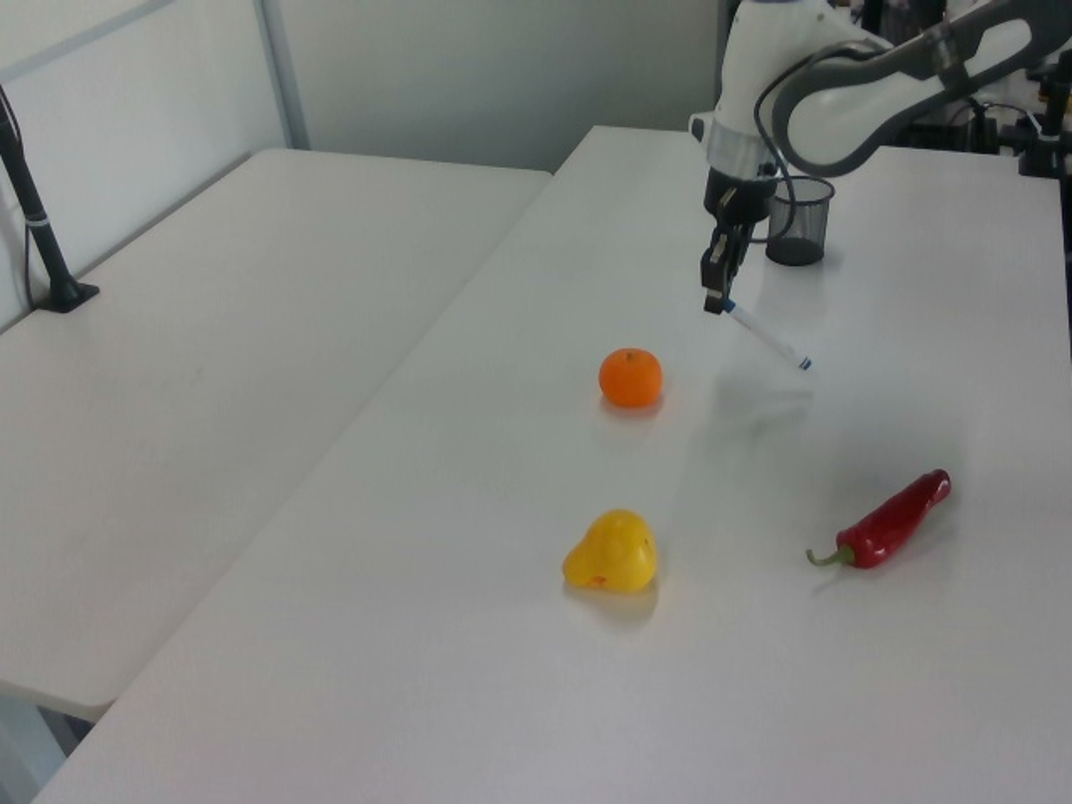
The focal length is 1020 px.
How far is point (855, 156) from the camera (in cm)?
92.2
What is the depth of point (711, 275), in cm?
112.9
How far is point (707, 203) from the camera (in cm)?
111.3
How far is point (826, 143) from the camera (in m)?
0.91
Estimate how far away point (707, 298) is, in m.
1.19
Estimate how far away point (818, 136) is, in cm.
91.4
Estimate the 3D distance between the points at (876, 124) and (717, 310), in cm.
33.3
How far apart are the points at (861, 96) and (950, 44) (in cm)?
7.9
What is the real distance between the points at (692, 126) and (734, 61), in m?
0.13
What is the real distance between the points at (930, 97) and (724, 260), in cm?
28.4
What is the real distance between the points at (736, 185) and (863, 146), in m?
0.20
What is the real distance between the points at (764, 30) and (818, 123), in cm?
12.8
